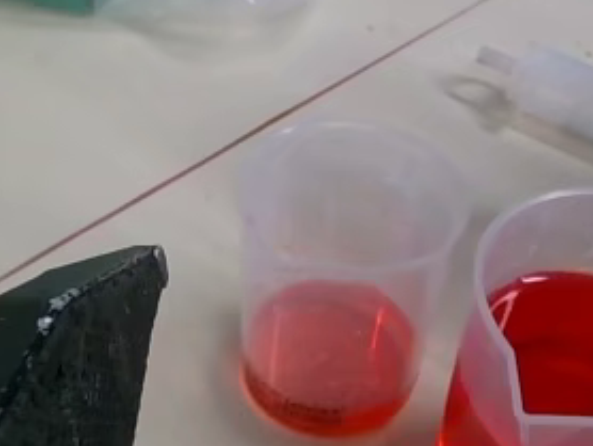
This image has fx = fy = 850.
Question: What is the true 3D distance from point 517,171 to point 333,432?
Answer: 18.2 centimeters

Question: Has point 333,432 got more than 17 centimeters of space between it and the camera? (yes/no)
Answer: yes

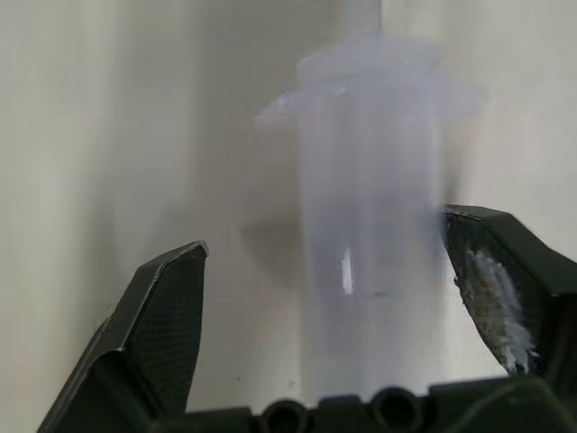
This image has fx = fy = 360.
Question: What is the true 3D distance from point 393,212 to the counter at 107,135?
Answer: 9.7 centimeters

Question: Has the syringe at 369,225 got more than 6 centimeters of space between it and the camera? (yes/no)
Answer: yes

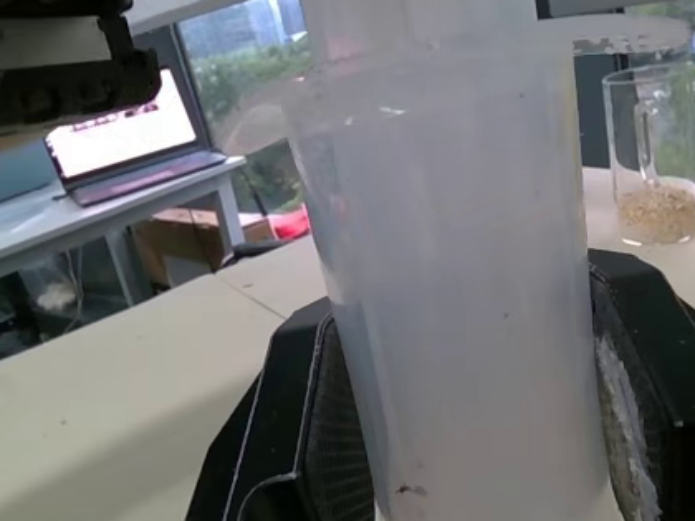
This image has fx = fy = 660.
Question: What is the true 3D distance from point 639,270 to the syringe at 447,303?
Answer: 2.5 centimeters

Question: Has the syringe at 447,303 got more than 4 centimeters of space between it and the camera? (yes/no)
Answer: yes

